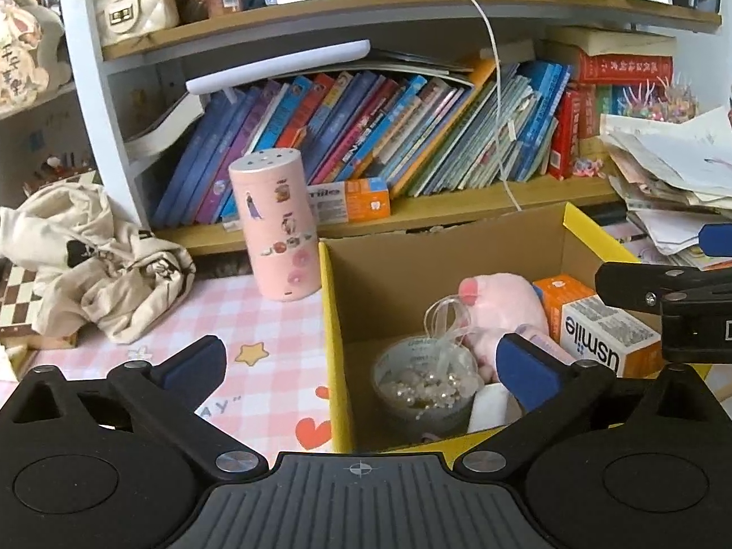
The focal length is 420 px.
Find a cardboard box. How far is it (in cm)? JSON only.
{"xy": [381, 281], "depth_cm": 38.0}
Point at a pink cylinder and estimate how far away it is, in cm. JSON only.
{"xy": [268, 179], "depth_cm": 42.8}
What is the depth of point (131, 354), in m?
0.427
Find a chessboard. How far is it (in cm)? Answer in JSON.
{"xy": [17, 306], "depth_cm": 42.3}
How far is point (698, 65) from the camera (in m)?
0.506
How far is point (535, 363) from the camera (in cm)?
10.8
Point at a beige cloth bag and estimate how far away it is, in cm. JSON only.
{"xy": [105, 273], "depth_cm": 46.1}
